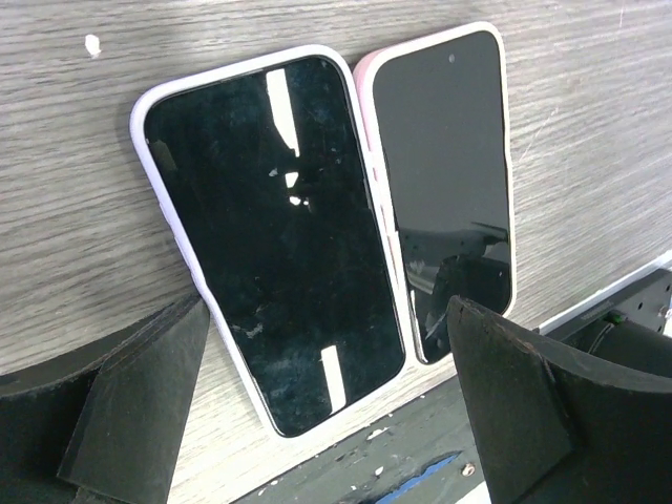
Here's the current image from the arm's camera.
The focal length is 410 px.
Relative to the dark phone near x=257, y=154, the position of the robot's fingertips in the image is lower.
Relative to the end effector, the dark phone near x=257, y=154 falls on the left.
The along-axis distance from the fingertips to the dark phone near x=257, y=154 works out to 1.2 inches.
